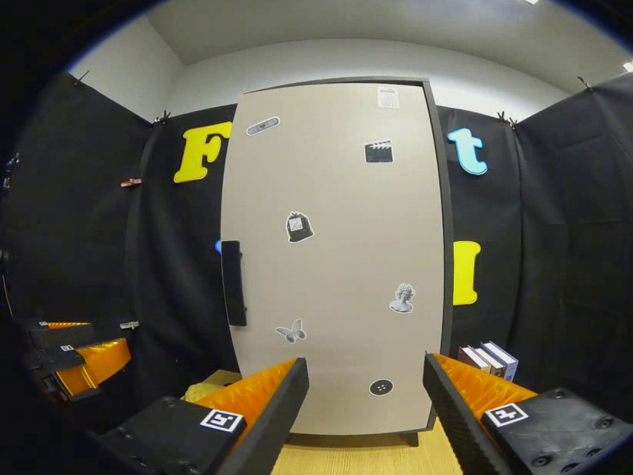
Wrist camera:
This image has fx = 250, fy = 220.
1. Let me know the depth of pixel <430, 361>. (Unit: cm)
11.7
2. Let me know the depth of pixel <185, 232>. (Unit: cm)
90.0
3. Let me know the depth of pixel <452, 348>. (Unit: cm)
84.7
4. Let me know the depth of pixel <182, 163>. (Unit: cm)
93.2
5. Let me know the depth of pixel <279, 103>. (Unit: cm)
40.9
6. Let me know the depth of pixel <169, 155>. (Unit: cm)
92.3
